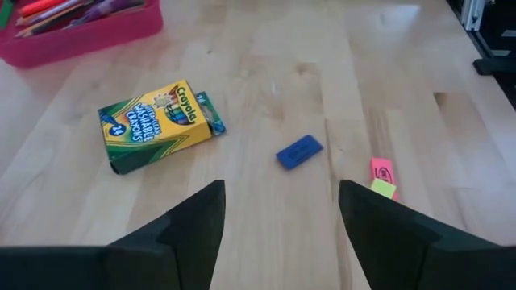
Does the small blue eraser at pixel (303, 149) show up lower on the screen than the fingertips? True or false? false
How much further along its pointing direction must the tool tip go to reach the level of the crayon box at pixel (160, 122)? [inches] 6.3
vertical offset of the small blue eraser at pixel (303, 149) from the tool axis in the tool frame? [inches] down by 1.6
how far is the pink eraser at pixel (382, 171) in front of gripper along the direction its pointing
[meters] 0.137
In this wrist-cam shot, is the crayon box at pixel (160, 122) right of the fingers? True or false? false
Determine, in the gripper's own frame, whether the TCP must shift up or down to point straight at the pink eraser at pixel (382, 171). down
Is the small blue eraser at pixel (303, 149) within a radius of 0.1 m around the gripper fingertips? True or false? false
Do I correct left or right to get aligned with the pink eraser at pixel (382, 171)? right
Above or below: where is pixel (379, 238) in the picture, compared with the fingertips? below
